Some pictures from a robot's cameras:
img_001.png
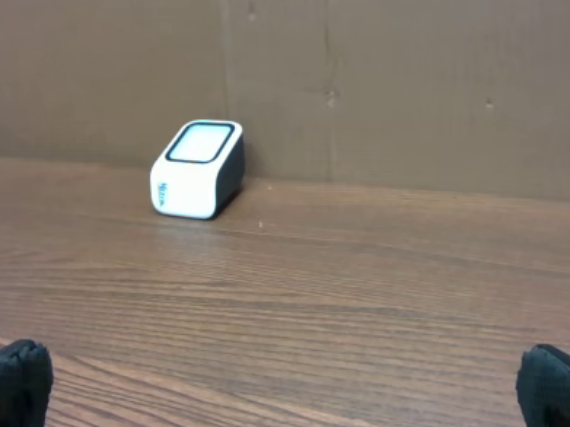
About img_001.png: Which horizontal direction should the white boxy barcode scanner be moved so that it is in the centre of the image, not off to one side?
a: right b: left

a

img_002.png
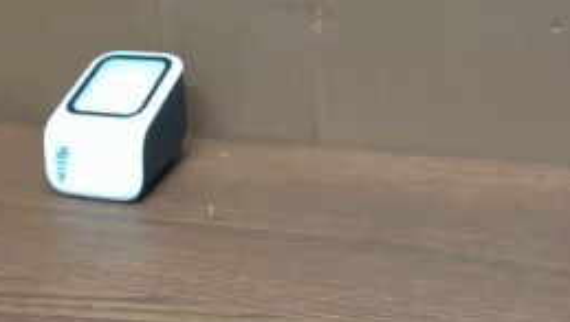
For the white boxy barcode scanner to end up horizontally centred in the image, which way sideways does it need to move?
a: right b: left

a

